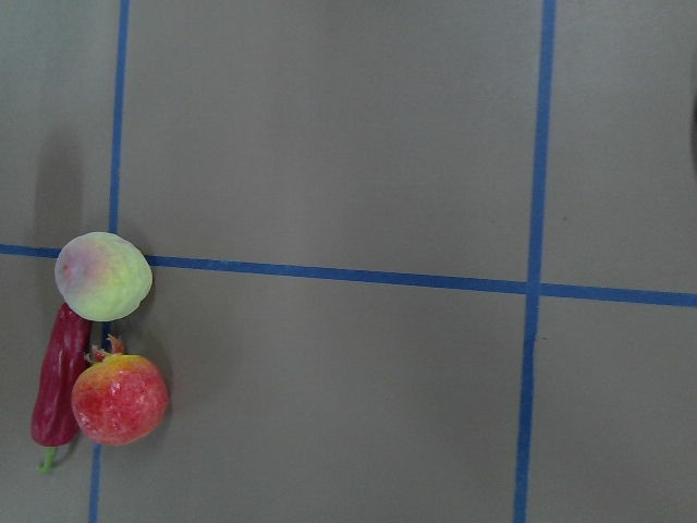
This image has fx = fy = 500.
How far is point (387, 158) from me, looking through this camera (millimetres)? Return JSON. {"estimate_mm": 434}
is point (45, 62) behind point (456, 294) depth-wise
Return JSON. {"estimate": true}
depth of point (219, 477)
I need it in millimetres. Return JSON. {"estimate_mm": 465}
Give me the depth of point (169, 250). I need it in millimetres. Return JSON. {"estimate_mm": 483}
